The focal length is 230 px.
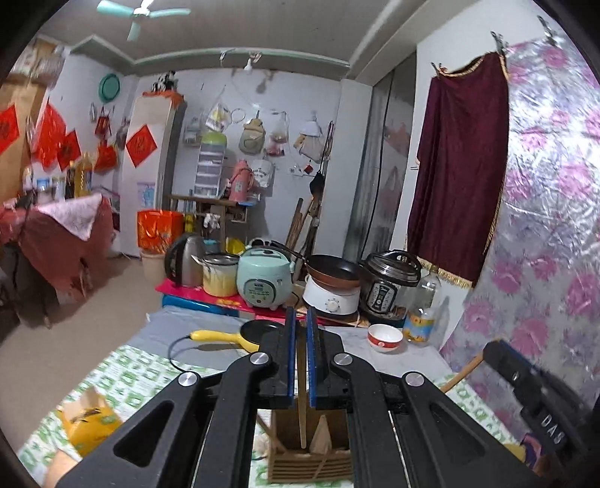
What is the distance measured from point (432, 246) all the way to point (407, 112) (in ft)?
6.505

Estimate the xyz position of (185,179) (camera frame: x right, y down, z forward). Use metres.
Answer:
(-1.246, -0.828, 2.175)

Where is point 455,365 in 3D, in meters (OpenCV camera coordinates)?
(0.549, 0.388, 0.618)

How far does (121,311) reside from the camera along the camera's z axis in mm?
1218

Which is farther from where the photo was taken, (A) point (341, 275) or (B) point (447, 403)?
(A) point (341, 275)

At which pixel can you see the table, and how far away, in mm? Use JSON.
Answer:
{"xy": [124, 375], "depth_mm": 357}

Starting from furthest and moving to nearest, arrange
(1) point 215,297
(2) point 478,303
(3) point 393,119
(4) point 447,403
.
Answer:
1. (3) point 393,119
2. (1) point 215,297
3. (2) point 478,303
4. (4) point 447,403

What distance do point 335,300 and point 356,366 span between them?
2.532 ft

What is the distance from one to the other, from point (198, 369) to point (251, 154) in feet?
6.988

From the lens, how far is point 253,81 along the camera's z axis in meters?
1.907

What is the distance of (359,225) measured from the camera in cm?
233.6

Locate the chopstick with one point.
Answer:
(300, 375)

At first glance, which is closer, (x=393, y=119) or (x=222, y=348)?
(x=222, y=348)

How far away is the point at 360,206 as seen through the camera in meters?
2.281

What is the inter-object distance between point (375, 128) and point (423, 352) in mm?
2156

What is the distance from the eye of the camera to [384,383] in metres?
0.070

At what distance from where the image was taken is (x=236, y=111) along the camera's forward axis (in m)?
2.002

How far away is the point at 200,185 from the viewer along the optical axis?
1.874 metres

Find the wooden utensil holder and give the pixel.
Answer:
(309,461)

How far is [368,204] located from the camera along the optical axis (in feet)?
7.494
